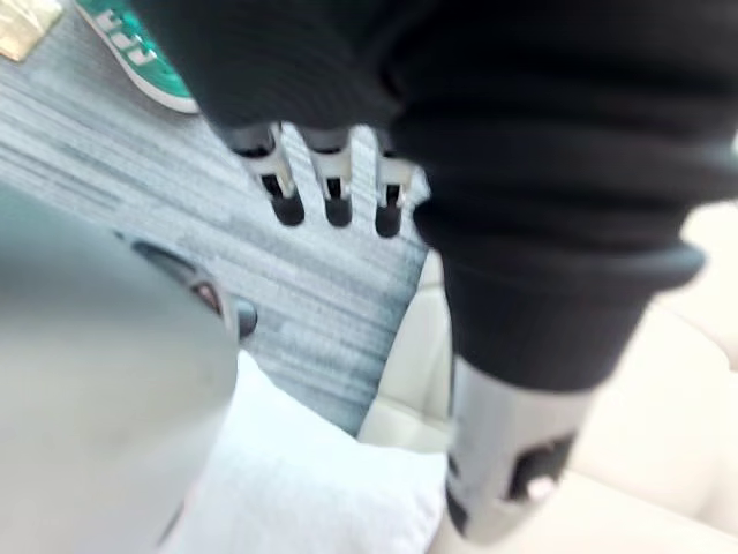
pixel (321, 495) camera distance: 11.5 in
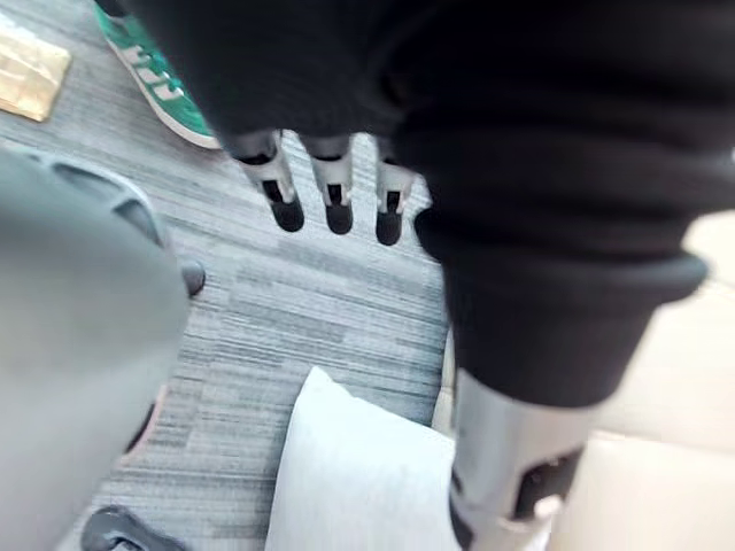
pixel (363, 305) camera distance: 23.9 in
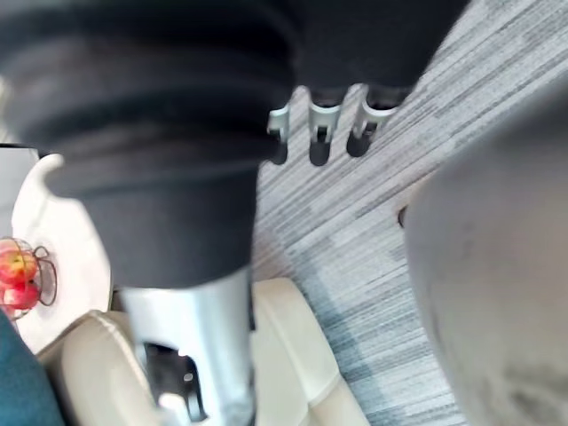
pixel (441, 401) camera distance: 19.9 in
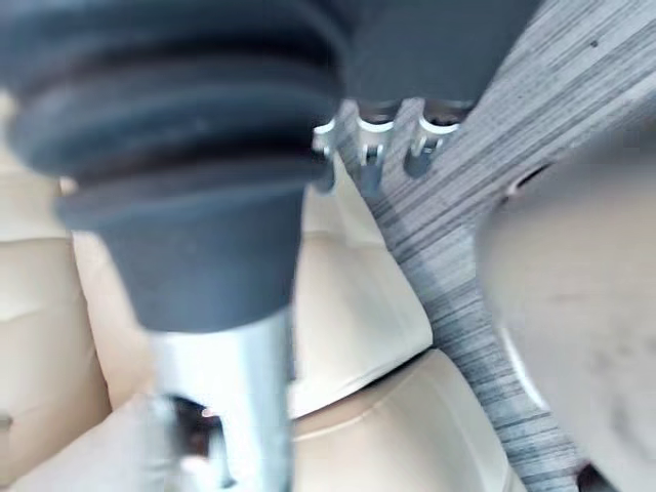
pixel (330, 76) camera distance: 2.4 in
